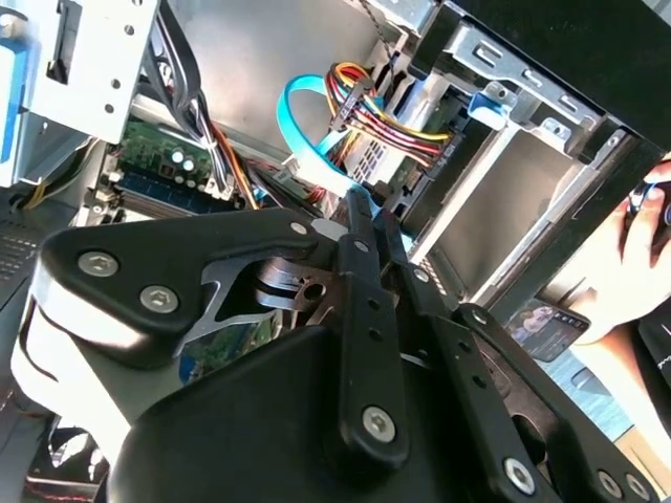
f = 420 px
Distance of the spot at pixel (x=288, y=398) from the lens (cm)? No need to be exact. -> 7 cm
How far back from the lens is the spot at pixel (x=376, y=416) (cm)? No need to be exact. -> 6 cm
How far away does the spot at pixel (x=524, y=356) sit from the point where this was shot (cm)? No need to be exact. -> 11 cm
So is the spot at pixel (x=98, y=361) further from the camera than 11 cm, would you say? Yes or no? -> no
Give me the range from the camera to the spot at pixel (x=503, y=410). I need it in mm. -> 79 mm
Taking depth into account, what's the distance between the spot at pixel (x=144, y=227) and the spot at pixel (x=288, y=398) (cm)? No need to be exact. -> 5 cm
